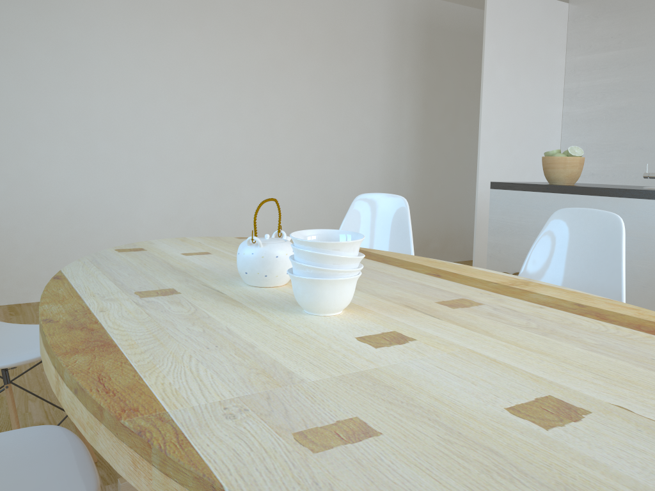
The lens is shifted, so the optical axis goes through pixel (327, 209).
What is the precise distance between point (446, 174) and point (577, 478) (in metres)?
5.54

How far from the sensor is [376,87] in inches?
212

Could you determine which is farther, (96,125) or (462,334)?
(96,125)

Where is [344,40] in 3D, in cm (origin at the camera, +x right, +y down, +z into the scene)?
(15, -154, 516)

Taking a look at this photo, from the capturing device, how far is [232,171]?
4.69 meters

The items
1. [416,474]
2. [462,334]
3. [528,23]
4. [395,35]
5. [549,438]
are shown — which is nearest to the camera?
[416,474]

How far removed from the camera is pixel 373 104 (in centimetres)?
539

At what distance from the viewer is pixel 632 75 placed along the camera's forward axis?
4.26 metres

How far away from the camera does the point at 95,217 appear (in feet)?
13.6

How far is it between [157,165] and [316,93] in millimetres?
1565

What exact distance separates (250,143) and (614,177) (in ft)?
9.55

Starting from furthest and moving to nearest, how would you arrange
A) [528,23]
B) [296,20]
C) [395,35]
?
[395,35] > [296,20] > [528,23]

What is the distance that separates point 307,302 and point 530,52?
4032mm

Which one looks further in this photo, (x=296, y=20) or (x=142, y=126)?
(x=296, y=20)

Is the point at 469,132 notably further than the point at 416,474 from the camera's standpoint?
Yes

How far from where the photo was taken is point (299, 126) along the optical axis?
499cm

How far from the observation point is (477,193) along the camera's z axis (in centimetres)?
431

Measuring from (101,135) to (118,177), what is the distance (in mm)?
323

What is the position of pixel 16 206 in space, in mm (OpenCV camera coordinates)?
(-2129, -25, 3880)

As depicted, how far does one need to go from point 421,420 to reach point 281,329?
401 millimetres

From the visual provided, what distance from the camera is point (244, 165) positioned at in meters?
4.74

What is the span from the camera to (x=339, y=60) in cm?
515

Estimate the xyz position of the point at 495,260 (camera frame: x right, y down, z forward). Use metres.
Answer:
(0.92, 0.28, 3.10)
